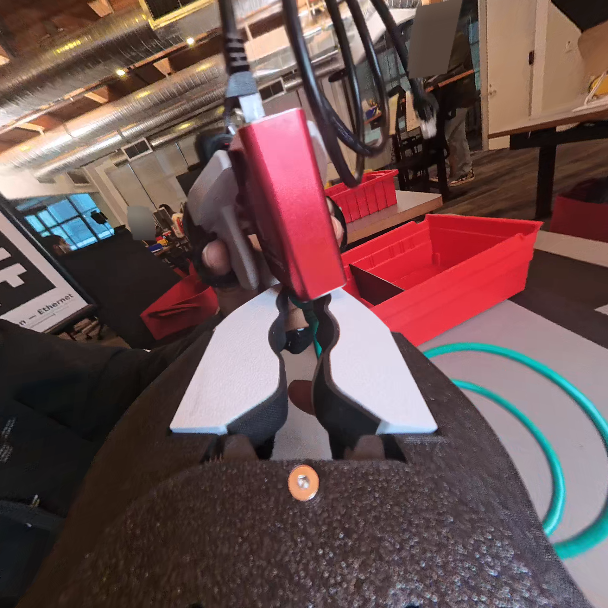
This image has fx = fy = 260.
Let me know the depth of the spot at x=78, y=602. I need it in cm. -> Its depth is about 3.7cm.
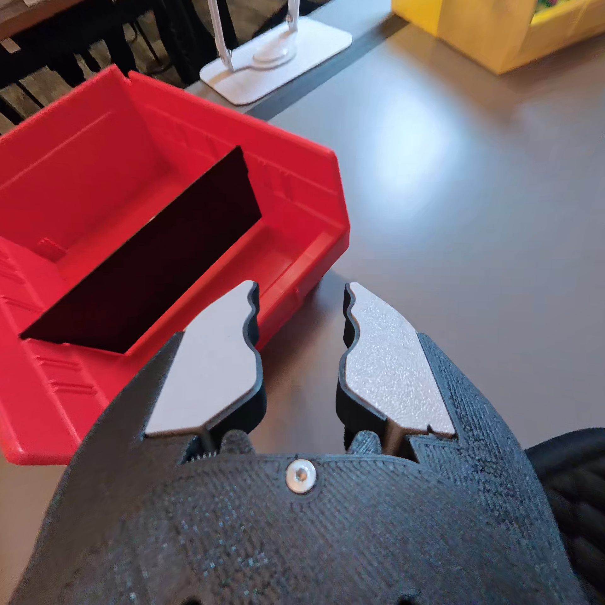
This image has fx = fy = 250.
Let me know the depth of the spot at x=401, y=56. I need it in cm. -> Its depth is about 36.4cm.
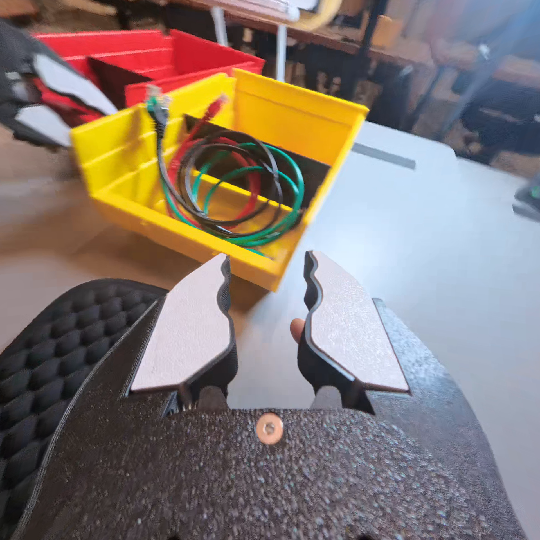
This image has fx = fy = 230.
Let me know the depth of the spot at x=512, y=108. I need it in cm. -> Its depth is about 149.1cm.
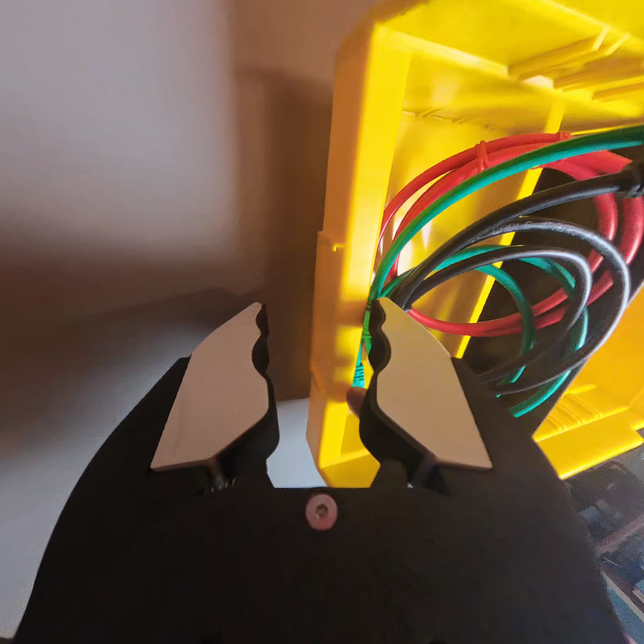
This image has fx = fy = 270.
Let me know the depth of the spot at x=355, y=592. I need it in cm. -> Its depth is about 4.1cm.
